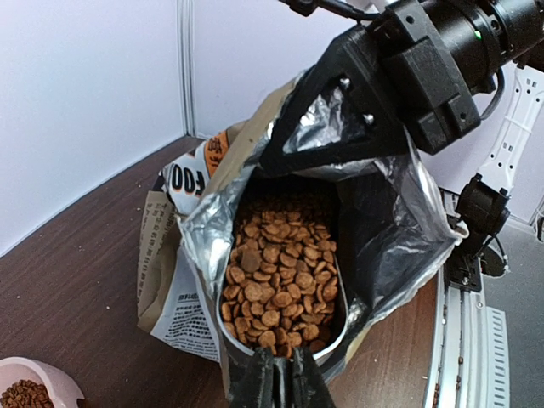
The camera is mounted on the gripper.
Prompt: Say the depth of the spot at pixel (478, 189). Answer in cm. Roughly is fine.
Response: 36 cm

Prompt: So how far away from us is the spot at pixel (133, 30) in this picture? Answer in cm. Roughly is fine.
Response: 53 cm

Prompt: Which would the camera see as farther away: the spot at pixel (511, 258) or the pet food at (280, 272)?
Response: the spot at pixel (511, 258)

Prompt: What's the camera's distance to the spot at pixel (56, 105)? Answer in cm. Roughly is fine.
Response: 43 cm

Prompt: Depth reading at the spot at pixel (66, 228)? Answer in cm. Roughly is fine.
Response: 45 cm

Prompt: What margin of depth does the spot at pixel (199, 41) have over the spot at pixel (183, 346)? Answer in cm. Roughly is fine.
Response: 47 cm

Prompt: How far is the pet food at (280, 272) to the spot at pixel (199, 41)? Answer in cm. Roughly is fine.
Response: 78 cm

